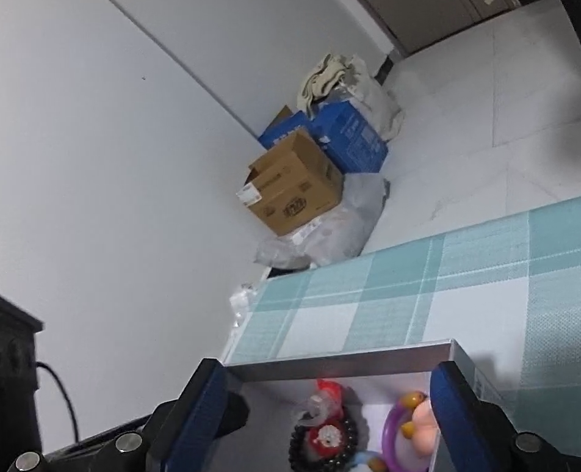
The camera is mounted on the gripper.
(1) Quick one: depth of the spot at pixel [261, 429]?
Solution: 25.4 centimeters
(2) Tell me whether the spot at pixel [165, 273] is closer to the camera than the spot at pixel [356, 300]. Answer yes or no.
Solution: no
(3) Which is more close to camera, the spot at pixel [191, 51] or the spot at pixel [390, 467]?
Solution: the spot at pixel [390, 467]
(4) What's the range from the camera to the spot at pixel [426, 281]?
Solution: 25.6 centimeters
(5) If I'm looking through this camera, how far away is the spot at pixel [275, 404]?
Solution: 26.8 centimeters
